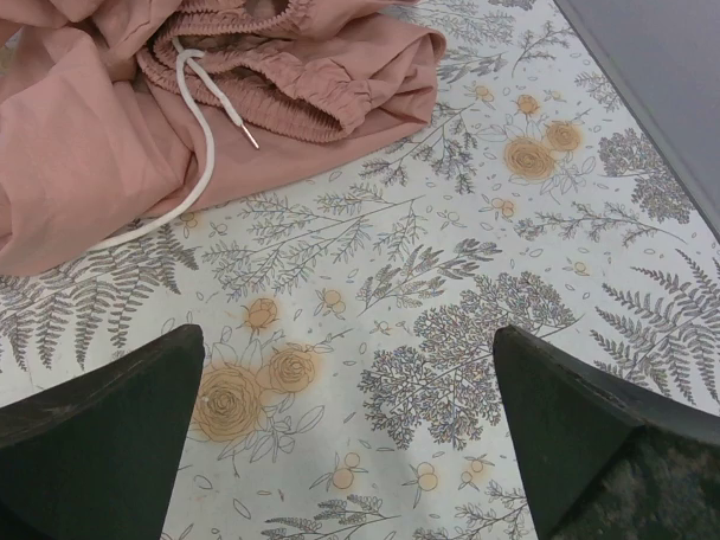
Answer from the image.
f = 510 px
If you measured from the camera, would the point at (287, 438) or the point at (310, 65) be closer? the point at (287, 438)
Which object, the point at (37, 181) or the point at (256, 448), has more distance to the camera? the point at (256, 448)
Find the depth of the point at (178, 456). roughly 12.7 centimetres
